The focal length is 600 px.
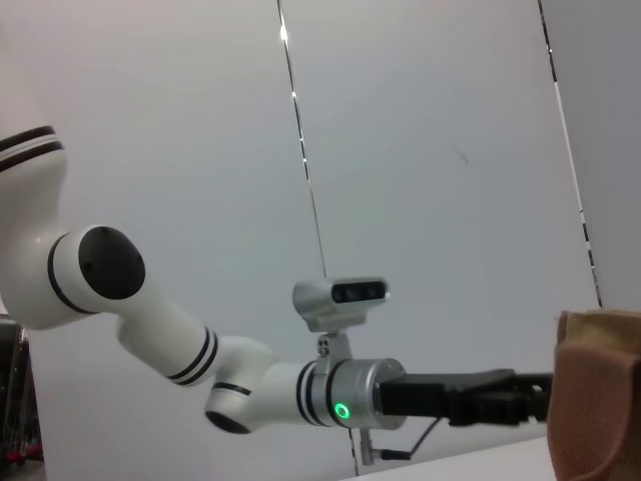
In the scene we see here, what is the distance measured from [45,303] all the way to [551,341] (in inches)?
28.74

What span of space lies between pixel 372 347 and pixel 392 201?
0.715 ft

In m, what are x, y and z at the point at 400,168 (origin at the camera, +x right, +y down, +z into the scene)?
(0.110, -0.111, 0.918)

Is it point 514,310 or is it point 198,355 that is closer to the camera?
point 198,355

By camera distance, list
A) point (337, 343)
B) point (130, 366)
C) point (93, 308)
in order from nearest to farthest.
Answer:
point (93, 308) < point (337, 343) < point (130, 366)

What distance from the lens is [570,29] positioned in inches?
36.27

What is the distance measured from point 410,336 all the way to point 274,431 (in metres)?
0.24

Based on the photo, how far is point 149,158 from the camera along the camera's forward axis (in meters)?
0.85

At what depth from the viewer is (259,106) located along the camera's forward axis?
34.98 inches

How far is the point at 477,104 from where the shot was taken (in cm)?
94.8

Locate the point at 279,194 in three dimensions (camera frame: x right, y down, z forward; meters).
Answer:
(-0.069, -0.069, 0.882)

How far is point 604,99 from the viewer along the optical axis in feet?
2.86

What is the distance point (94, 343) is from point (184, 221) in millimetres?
201

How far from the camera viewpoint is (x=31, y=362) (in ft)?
2.64

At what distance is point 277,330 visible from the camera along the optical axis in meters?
0.86

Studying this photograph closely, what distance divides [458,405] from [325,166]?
1.612 ft

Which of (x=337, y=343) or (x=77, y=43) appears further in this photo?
(x=77, y=43)

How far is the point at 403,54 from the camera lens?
0.94m

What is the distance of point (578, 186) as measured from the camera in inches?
37.81

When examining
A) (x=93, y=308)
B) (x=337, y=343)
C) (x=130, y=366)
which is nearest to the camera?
(x=93, y=308)

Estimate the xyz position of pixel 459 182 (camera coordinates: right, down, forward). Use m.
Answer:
(0.202, -0.091, 0.932)

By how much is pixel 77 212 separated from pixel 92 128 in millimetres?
119
